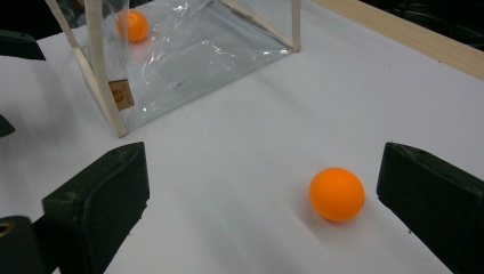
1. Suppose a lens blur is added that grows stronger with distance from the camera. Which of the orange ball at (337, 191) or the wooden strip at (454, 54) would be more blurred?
the wooden strip
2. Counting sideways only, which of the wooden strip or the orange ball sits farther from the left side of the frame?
the wooden strip
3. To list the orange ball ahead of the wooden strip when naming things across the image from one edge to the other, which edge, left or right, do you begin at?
left
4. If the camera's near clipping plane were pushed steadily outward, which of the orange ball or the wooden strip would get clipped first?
the orange ball
